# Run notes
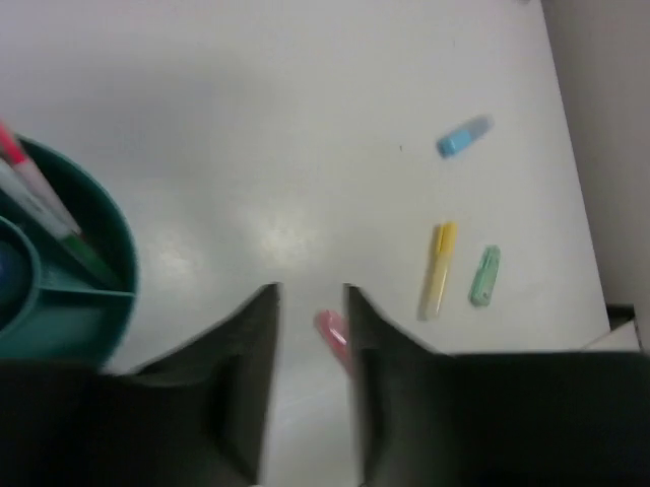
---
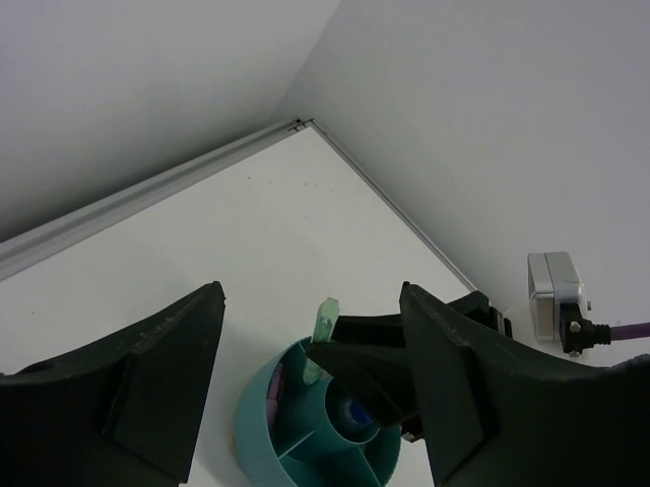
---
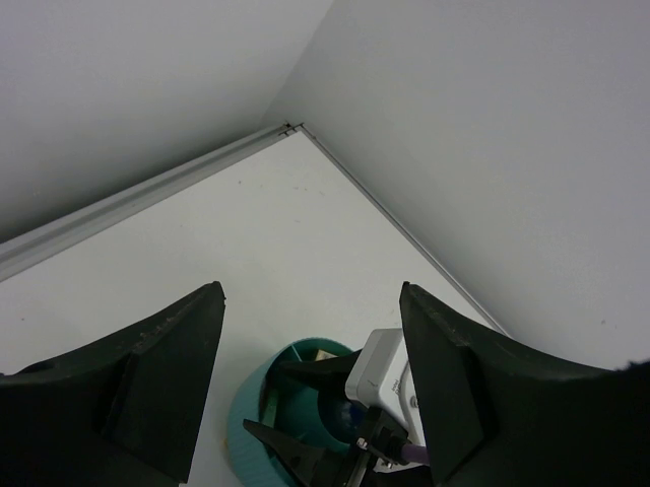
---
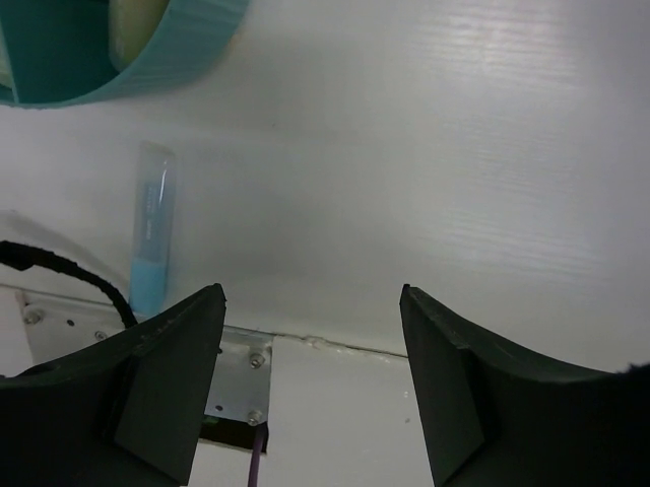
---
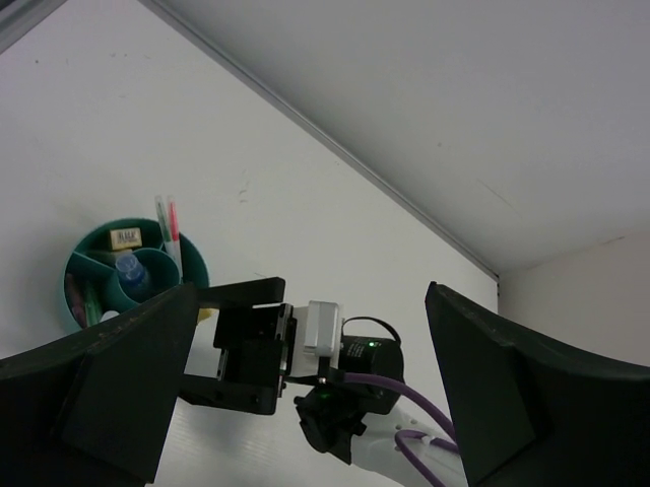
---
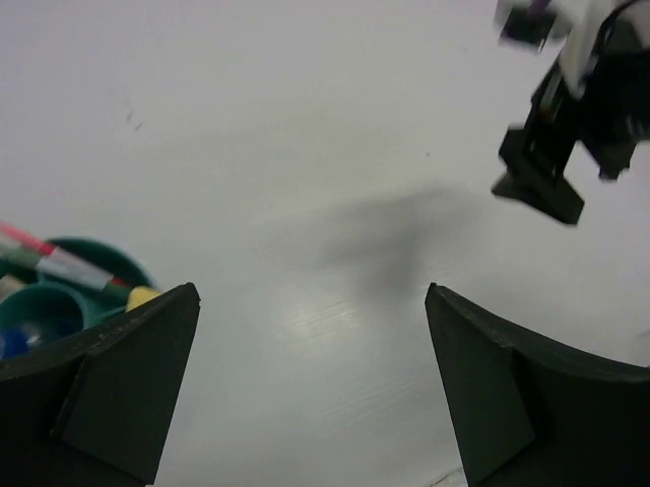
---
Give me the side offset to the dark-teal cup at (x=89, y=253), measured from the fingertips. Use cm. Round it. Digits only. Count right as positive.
-18
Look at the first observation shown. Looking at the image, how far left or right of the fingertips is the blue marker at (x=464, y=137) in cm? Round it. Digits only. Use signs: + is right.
18
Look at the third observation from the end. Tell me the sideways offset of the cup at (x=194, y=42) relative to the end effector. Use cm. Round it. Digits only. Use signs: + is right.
-5
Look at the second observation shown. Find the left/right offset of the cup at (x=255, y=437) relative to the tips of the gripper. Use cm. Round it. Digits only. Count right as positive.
-6
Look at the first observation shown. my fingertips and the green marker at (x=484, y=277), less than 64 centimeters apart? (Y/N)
Y
